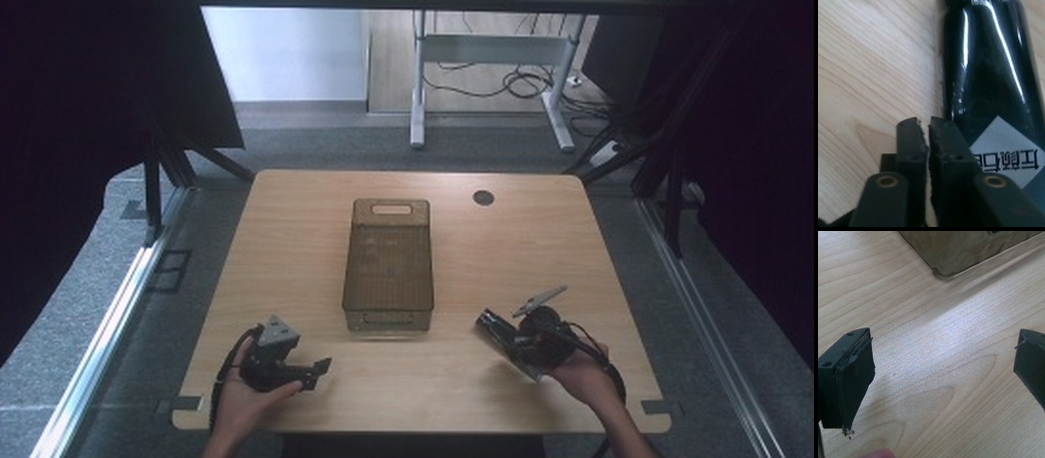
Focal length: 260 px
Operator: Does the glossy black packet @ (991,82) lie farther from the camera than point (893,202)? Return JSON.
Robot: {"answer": true}
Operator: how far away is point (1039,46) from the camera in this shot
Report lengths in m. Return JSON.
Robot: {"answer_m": 0.148}
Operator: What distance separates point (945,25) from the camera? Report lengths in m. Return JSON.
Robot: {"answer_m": 0.102}
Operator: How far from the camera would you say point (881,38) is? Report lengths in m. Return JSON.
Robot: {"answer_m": 0.148}
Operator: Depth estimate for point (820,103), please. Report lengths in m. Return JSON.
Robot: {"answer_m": 0.142}
